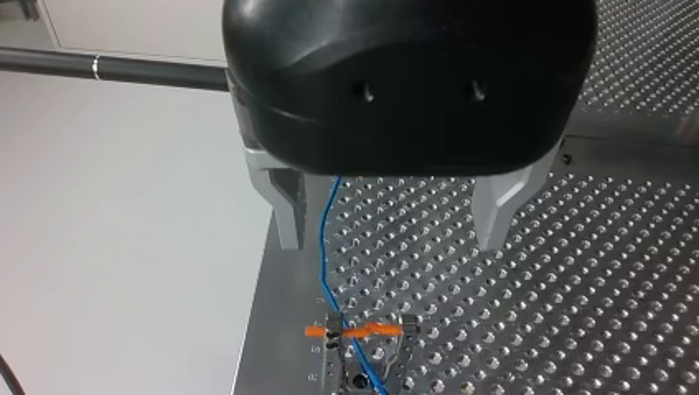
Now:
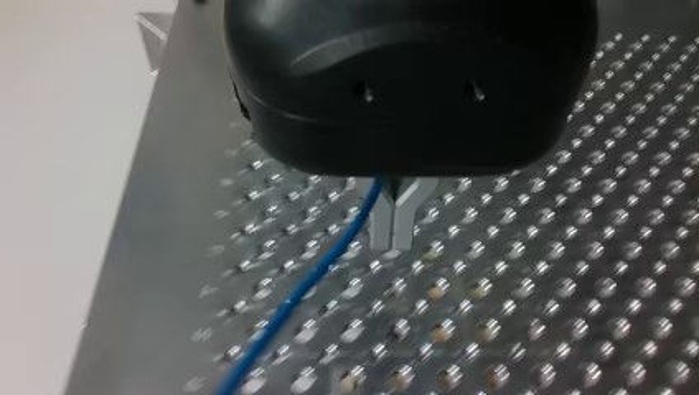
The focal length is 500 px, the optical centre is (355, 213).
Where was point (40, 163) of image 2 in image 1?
[207, 239]
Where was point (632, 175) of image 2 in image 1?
[593, 273]
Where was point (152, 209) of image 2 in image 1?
[280, 273]
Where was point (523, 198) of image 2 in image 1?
[517, 283]
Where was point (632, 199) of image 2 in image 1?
[592, 290]
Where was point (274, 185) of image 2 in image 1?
[355, 262]
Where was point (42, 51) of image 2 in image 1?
[203, 165]
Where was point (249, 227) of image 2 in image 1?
[340, 288]
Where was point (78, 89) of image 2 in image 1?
[228, 192]
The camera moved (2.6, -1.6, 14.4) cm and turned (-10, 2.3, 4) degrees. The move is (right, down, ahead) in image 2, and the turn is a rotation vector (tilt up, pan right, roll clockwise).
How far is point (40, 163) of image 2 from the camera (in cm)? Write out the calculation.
Same point in image 1: (207, 239)
Lens distortion: small
With the camera's turn undone = (207, 239) rotated by (10, -2.3, -4) degrees = (183, 162)
Parallax in x = 183 - 40 = 143 px
Pixels from centre = 183 - 355 = -172 px
Depth = (focal length × move right - pixels from centre × move ahead) / parallax = (500 × 2.6 - (-172) × 14.4) / 143 = (1300 - (-2476.8)) / 143 = 3776.8 / 143 = 26.4 cm
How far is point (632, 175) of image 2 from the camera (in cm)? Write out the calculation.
Same point in image 1: (593, 273)
Lens distortion: small
With the camera's turn undone = (593, 273) rotated by (10, -2.3, -4) degrees = (569, 169)
Parallax in x = 569 - 632 = -63 px
Pixels from centre = 569 - 355 = 214 px
Depth = (focal length × move right - pixels from centre × move ahead) / parallax = (500 × 2.6 - 214 × 14.4) / (-63) = (1300 - 3081.6) / (-63) = -1781.6 / (-63) = 28.3 cm
